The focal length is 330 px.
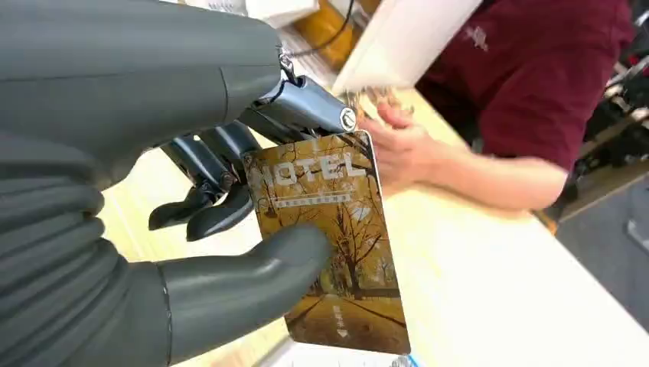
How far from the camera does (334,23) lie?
48.3 centimetres

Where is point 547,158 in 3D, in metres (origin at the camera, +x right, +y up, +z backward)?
(0.295, 0.035, -0.434)

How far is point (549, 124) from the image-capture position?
0.442 m

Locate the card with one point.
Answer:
[332,235]

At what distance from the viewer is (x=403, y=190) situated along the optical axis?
39.0cm

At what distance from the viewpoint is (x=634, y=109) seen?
154.8 cm

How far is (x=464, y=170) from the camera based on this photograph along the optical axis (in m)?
0.403

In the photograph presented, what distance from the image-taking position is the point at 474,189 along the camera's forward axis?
42.0cm

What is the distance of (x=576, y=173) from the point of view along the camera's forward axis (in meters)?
1.902

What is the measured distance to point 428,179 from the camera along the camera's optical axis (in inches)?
15.99
